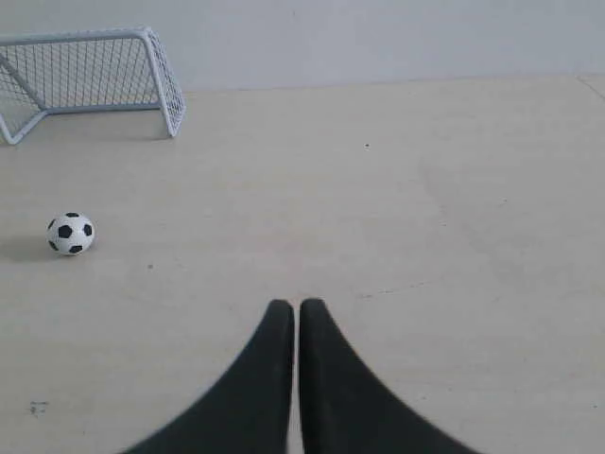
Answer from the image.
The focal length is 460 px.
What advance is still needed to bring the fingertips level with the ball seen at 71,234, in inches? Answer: Around 9.8 in to go.
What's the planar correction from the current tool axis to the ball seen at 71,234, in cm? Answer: Move the gripper 18.3 cm left and 8.1 cm down.
